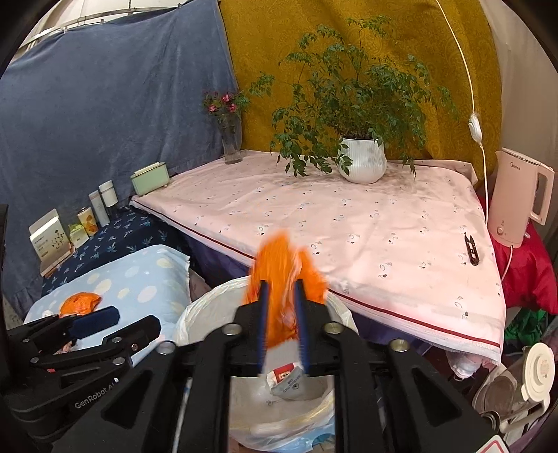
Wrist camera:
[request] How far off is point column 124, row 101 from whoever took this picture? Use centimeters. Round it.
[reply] 72cm
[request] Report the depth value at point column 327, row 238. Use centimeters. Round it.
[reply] 39cm
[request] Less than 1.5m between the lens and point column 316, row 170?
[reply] Yes
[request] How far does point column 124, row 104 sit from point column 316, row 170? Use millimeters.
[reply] 1018mm
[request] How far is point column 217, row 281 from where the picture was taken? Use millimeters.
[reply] 896mm
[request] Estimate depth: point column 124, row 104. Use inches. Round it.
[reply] 29in
